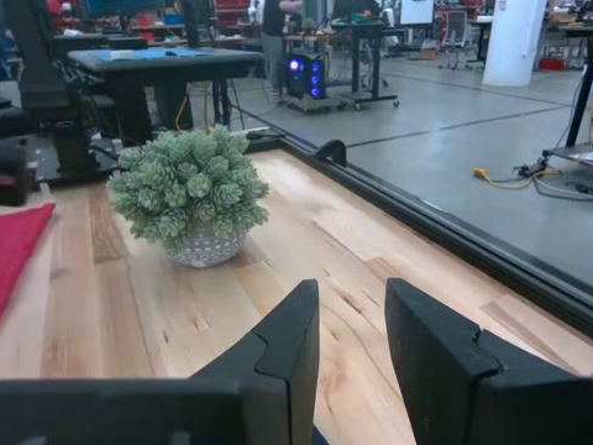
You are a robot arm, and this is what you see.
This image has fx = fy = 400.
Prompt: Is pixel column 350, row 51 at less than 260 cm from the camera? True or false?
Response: false

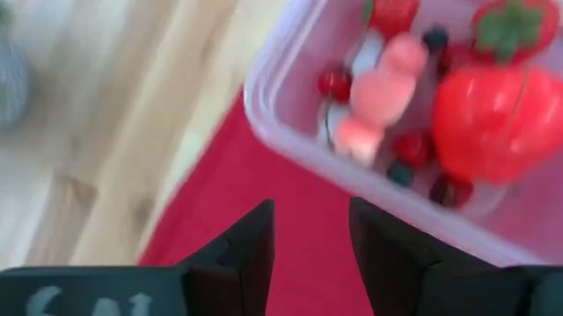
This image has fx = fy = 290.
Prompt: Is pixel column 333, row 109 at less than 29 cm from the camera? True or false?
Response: true

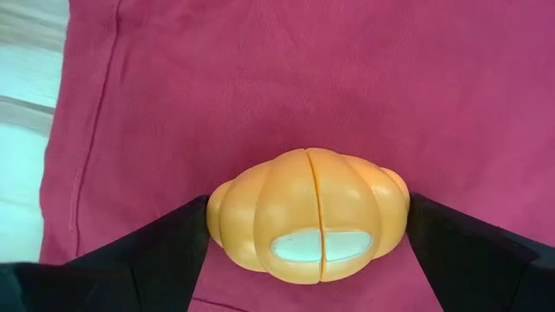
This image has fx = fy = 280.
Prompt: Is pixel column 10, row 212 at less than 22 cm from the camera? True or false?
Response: true

